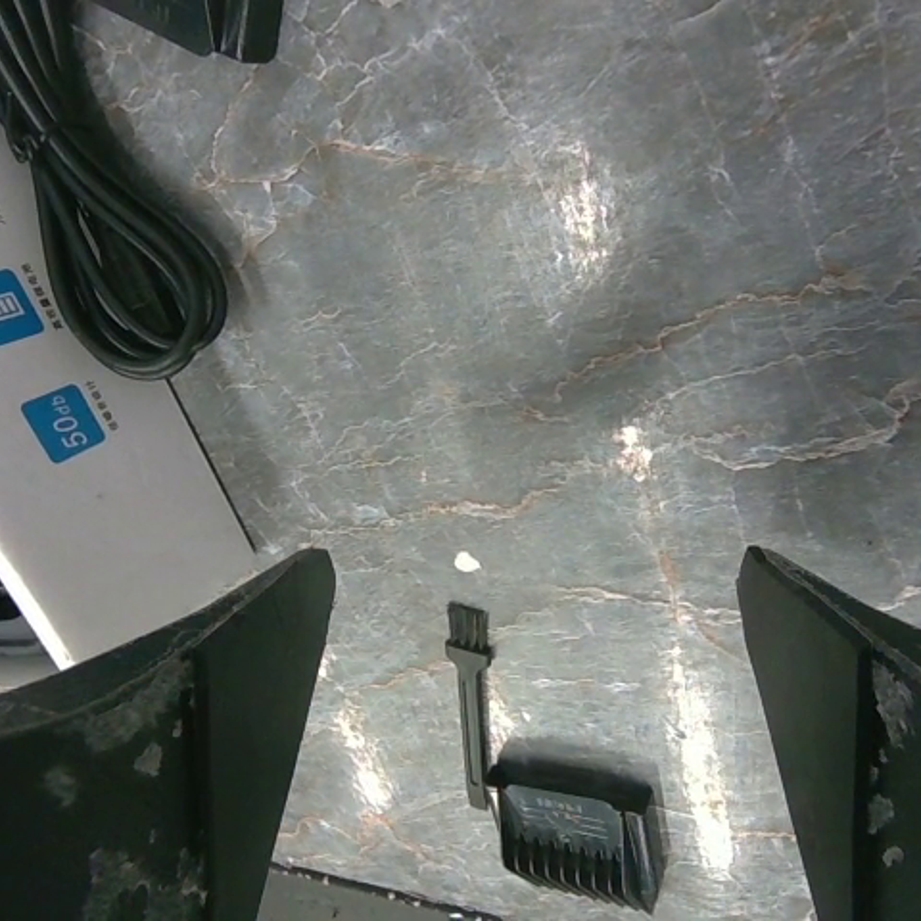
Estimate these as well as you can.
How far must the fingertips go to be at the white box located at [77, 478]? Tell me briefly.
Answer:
From the fingertips, the distance to the white box located at [77, 478] comes to 11.4 cm.
